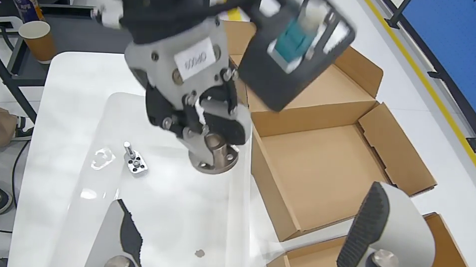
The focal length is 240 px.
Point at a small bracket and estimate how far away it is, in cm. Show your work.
Location: (135, 164)
Opposite edges: (125, 141), (140, 173)
Apparent span = sqrt((140 - 125)^2 + (173 - 141)^2) = 35 px
Physical span: about 5.6 cm
Depth = focal length * physical span / apparent span = 240 * 5.6 / 35 = 38.4 cm
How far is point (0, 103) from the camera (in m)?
0.946
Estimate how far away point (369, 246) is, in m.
0.082
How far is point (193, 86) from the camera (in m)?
0.189
